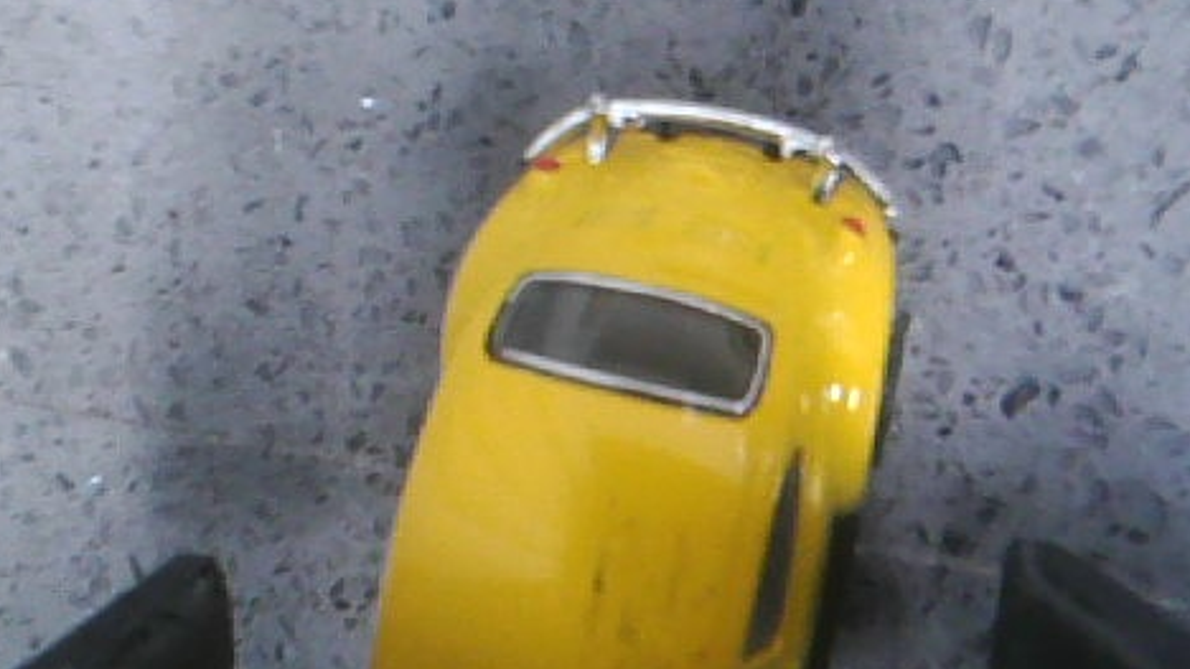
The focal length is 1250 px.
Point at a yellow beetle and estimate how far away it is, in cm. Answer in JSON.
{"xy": [642, 459], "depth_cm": 10.7}
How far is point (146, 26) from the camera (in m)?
0.159
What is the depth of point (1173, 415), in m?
0.129
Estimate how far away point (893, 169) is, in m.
0.135
